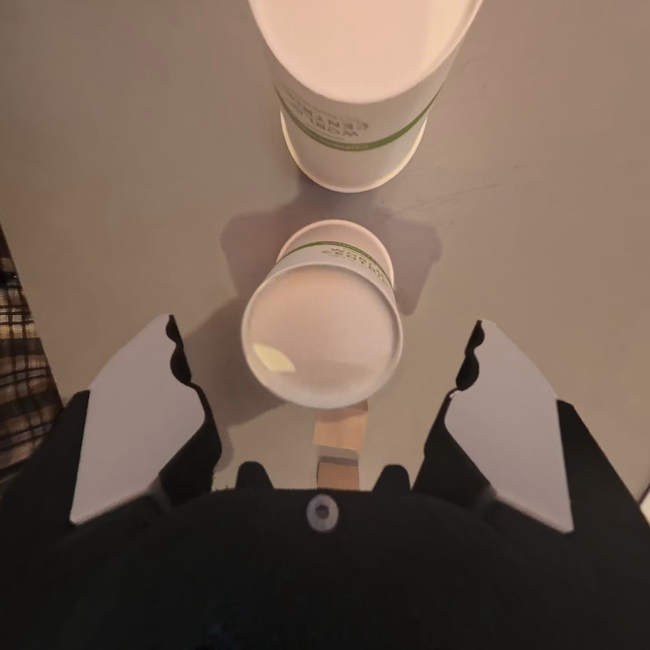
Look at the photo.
- estimated depth of point (461, 299): 20.6 cm
- point (435, 613) camera distance: 3.9 cm
- depth of point (532, 35): 15.0 cm
- point (370, 115) depth estimate: 8.4 cm
- point (606, 23) depth estimate: 14.6 cm
- viewer distance to point (606, 265): 19.0 cm
- lens-to-point (51, 293) distance: 22.7 cm
